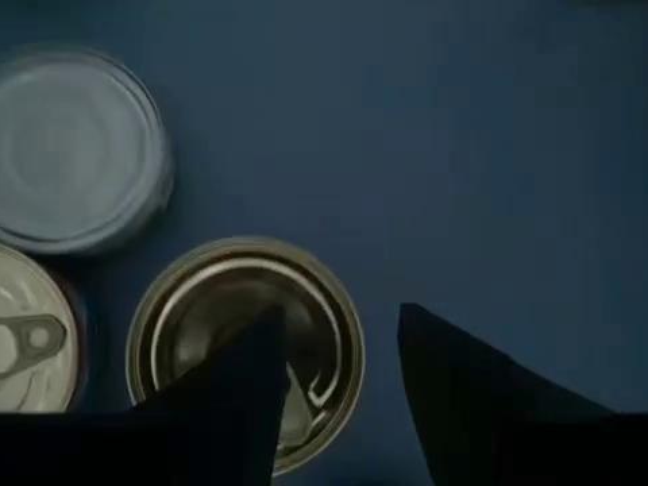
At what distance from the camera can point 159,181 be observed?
0.580ft

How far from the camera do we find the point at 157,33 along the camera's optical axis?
0.707ft

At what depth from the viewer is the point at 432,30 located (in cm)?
24.0

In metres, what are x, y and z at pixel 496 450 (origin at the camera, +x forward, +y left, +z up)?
(0.063, -0.024, -0.029)

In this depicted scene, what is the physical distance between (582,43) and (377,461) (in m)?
0.25

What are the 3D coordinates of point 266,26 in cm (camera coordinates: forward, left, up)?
(22.5, 3.0, 11.1)

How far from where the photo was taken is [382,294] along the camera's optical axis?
0.21 metres

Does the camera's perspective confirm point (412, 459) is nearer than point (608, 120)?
Yes

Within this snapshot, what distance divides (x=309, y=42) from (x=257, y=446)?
20.8 centimetres

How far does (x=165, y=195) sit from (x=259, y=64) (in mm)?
84

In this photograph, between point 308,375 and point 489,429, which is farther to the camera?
point 308,375

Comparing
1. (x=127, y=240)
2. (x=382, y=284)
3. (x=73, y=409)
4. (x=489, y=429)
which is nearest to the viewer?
(x=489, y=429)

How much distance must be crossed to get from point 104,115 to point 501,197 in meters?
0.19

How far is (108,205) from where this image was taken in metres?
0.17

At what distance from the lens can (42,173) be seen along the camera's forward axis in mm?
165

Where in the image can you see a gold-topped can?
[200, 313]

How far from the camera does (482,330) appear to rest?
0.721 ft

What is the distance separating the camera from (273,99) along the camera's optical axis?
0.22 metres
